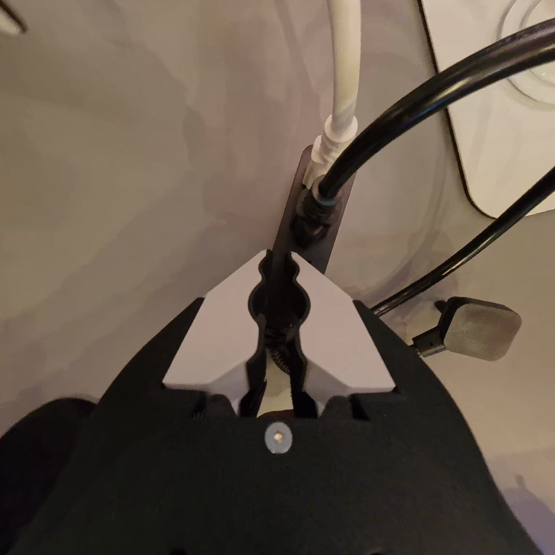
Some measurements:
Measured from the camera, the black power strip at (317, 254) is 16 cm away.
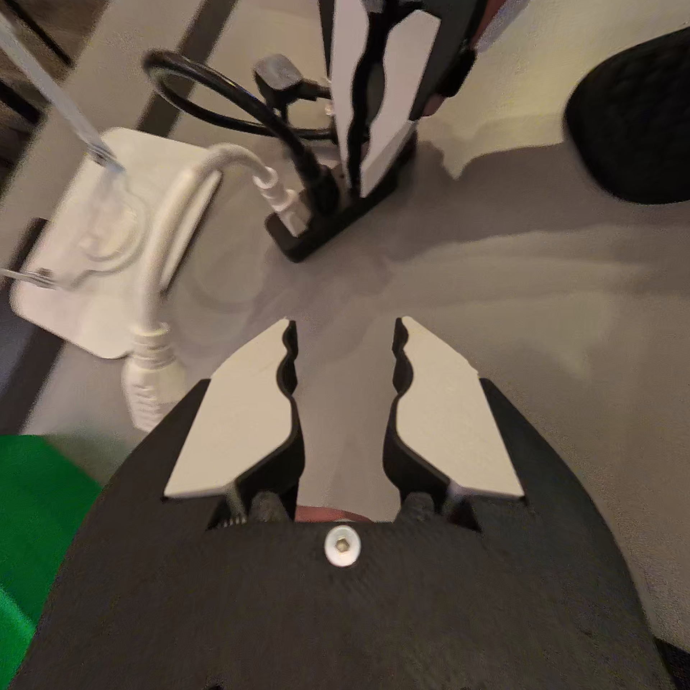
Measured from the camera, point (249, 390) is 9 cm away.
